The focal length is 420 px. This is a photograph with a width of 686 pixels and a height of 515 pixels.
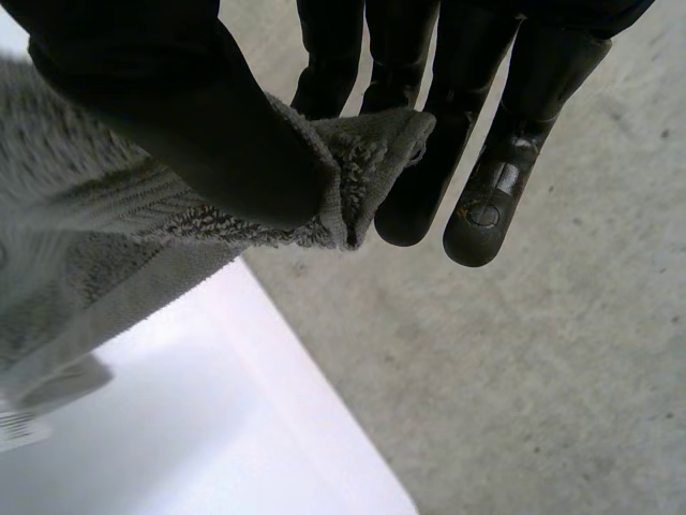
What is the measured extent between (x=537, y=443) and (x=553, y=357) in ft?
0.43

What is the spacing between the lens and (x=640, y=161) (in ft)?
1.83

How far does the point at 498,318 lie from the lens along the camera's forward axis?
0.62 metres

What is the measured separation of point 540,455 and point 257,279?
513 mm

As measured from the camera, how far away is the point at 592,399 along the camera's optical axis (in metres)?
0.60

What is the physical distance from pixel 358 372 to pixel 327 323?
0.307 feet

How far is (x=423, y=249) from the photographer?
0.64 metres

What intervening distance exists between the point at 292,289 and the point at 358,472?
0.954 ft

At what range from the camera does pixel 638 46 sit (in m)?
0.55

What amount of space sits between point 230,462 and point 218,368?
118 mm

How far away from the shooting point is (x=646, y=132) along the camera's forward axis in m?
0.56

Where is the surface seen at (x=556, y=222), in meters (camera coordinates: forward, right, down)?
(0.590, 0.305, -0.044)

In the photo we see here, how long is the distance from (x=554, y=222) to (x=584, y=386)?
23.8 cm

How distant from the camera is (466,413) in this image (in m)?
0.64

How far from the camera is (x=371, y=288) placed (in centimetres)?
66.4

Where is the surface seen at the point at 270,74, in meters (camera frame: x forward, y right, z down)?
(0.679, -0.111, -0.289)

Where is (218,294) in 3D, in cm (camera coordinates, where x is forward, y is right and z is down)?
(59.9, -17.2, 5.7)

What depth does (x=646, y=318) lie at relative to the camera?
0.57 meters
